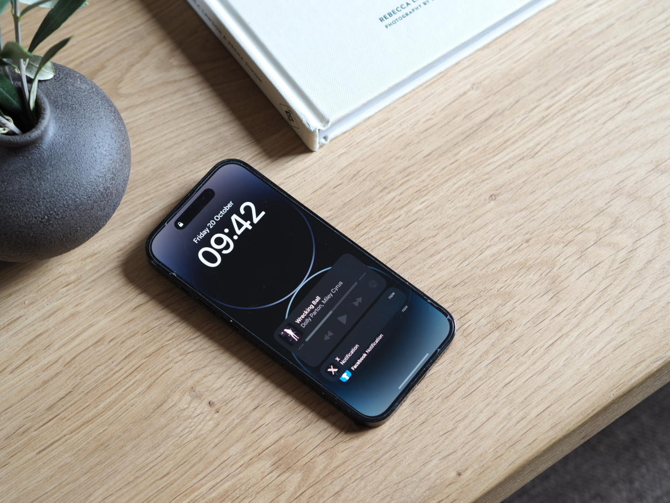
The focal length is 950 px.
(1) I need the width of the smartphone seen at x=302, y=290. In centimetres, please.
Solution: 6.8
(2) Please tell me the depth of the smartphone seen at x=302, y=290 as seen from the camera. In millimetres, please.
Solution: 462
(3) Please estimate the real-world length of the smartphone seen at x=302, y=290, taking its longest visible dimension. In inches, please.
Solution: 5.6
